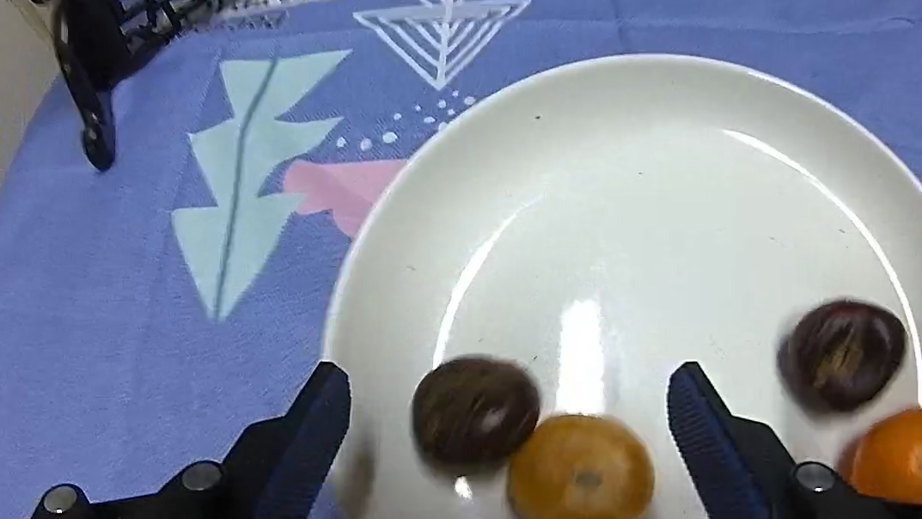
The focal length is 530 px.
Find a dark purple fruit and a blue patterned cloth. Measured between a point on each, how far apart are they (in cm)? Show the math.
Dark purple fruit: at (473, 410), depth ≈ 15.2 cm
Blue patterned cloth: at (144, 309), depth ≈ 21.1 cm
Offset in the image plane ≈ 16.7 cm
Depth offset = 21.1 - 15.2 = 5.9 cm
Distance = √(offset in the image plane² + depth offset²) = √(16.7² + 5.9²) = 17.7 cm
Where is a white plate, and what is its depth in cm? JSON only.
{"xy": [617, 220], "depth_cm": 20.8}
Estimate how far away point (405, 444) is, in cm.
16.4
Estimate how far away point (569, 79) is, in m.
0.211
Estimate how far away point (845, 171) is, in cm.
19.9
